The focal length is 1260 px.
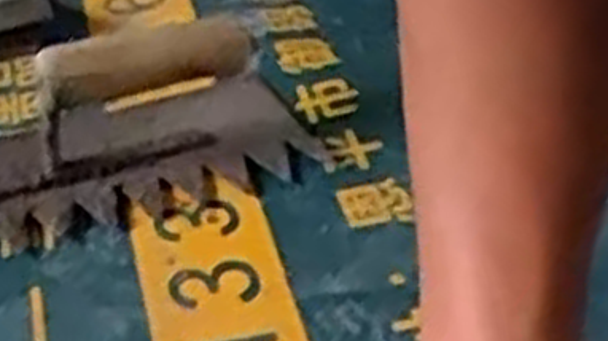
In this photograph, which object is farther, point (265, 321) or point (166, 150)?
point (166, 150)

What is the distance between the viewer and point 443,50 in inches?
17.39

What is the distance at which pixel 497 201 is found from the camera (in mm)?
437

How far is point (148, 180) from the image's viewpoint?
63.1 cm

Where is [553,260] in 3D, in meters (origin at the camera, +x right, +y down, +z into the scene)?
(0.084, 0.030, 0.437)

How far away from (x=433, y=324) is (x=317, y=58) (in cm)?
30.4

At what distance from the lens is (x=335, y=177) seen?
646 millimetres

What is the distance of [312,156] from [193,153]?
0.204 ft

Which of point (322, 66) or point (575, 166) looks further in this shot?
point (322, 66)

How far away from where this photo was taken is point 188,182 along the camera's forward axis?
2.082 ft

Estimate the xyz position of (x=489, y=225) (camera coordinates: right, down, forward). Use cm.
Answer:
(6.3, 1.8, 43.7)

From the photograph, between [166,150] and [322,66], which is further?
[322,66]

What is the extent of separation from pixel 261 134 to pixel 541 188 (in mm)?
276

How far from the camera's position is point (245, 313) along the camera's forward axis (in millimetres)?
565

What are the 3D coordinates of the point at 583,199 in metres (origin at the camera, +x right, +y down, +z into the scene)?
(0.095, 0.010, 0.443)

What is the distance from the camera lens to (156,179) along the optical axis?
63.3 centimetres

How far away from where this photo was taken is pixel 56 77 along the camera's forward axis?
23.37 inches

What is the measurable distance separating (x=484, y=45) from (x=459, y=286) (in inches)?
3.29

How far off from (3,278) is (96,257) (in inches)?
1.76

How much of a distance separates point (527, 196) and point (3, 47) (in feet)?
1.35

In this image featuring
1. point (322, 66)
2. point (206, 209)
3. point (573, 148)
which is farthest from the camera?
point (322, 66)

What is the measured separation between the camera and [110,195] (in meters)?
0.63

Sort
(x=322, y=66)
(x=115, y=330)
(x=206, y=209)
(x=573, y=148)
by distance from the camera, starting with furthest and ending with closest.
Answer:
(x=322, y=66) → (x=206, y=209) → (x=115, y=330) → (x=573, y=148)
